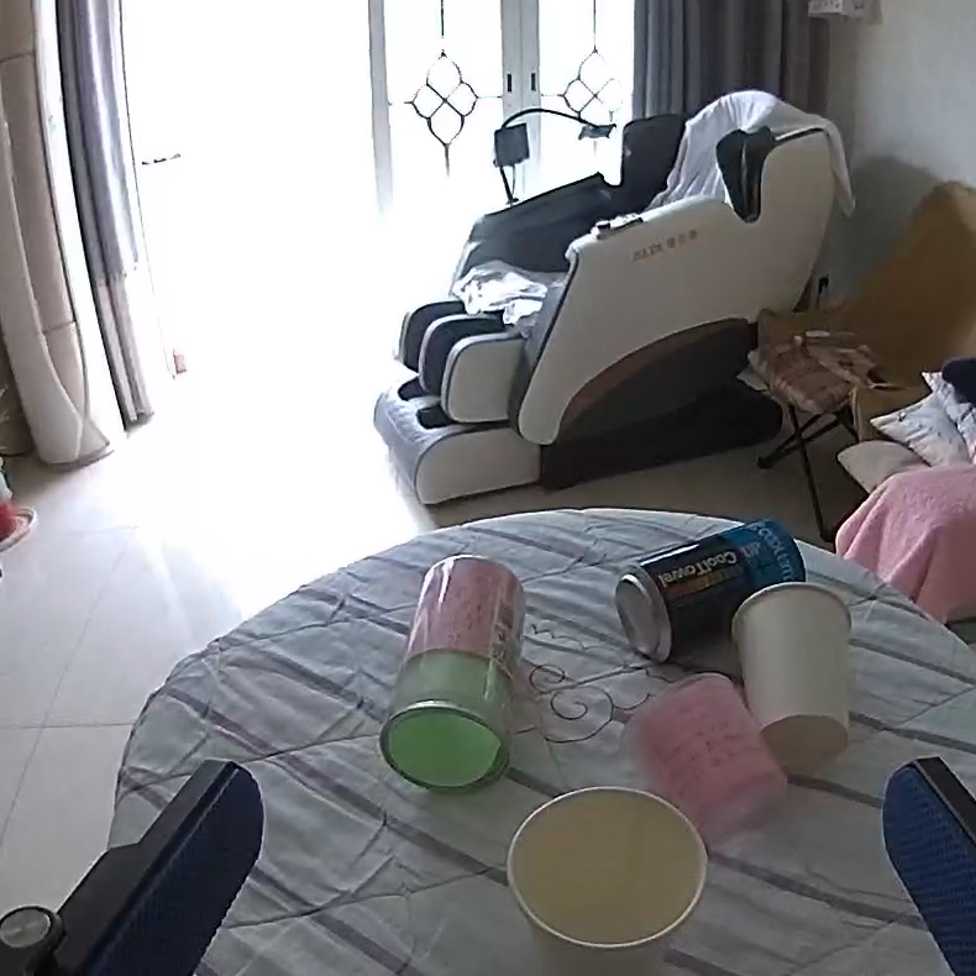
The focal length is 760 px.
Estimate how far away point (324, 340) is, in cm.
297.6
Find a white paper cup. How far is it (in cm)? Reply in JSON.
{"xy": [791, 665], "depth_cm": 38.8}
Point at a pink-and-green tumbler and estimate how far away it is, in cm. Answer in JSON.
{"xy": [457, 675], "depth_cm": 36.9}
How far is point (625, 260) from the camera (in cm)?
164.2
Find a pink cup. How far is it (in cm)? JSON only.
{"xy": [708, 751], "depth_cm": 34.2}
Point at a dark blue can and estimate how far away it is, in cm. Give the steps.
Location: (708, 584)
Opposite edges: (623, 625), (799, 548)
Size in pixels = sqrt((799 - 623)**2 + (625 - 548)**2) = 192 px
True size ~ 12.2 cm
Distance from the camera = focal length * true size / size in pixels = 760 * 12.2 / 192 = 48.3 cm
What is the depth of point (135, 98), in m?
2.168
